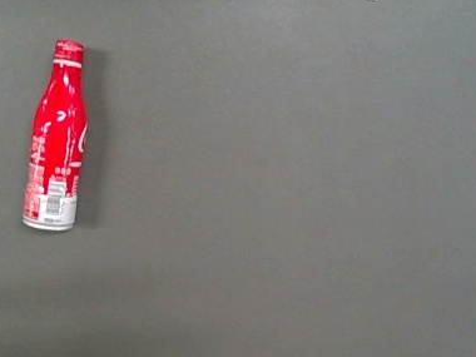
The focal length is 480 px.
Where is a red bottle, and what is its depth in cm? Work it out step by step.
Position in the image: (59, 119)
Edge pixels: (48, 230), (69, 40)
Size in pixels = sqrt((69 - 48)^2 + (230 - 40)^2) = 191 px
Actual size: about 18.7 cm
Depth = focal length * actual size / size in pixels = 480 * 18.7 / 191 = 47.0 cm
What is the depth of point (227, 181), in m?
0.537
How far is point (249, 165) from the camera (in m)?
0.535
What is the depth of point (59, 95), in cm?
47.0
